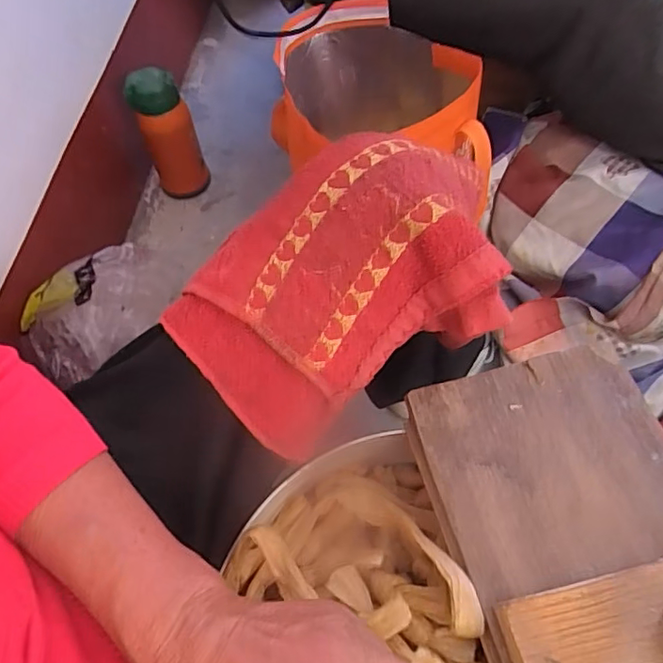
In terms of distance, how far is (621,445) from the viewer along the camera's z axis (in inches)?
14.74

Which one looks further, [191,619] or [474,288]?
[474,288]

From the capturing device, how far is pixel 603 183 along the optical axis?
0.661m

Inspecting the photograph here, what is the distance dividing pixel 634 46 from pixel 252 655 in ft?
2.110

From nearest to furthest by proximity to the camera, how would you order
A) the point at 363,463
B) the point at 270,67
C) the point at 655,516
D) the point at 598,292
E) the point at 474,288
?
the point at 474,288, the point at 655,516, the point at 363,463, the point at 598,292, the point at 270,67

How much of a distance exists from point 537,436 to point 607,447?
4.7 centimetres

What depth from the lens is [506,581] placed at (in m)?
0.334

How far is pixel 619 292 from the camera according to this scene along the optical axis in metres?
0.624

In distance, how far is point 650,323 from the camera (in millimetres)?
607

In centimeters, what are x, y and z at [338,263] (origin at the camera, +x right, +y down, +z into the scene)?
(0.4, -3.9, 31.7)

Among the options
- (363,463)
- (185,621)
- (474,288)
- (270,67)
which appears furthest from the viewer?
(270,67)

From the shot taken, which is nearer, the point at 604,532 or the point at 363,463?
the point at 604,532

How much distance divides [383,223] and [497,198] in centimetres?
44.1

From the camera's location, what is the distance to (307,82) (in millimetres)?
694

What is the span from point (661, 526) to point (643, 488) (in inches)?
0.95

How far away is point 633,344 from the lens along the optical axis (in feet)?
2.026

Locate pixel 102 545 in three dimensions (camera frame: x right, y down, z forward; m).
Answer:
(-0.107, 0.100, 0.254)

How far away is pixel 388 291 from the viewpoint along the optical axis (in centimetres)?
32.5

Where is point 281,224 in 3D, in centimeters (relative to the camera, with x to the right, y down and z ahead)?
(-3.0, -6.4, 32.7)

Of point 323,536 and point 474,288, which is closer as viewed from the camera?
point 474,288

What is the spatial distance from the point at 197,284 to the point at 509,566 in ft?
0.853

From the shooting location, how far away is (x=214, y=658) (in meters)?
0.234

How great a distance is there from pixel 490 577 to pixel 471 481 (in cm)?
5.8
